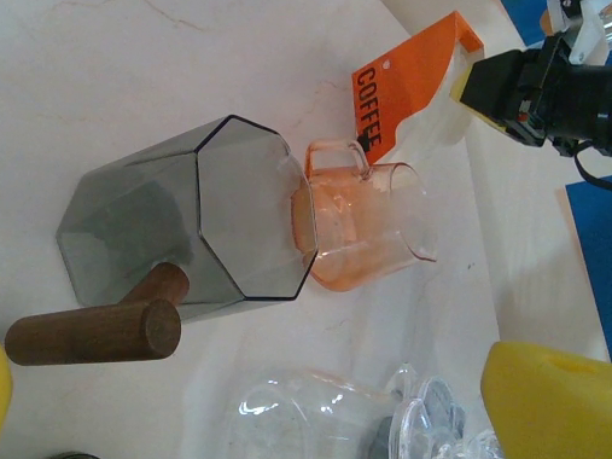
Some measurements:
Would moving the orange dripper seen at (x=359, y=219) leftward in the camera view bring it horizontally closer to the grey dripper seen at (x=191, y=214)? Yes
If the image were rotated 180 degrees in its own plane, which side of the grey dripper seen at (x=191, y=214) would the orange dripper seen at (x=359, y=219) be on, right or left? Left
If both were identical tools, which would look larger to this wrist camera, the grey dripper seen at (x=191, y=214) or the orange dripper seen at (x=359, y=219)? The grey dripper
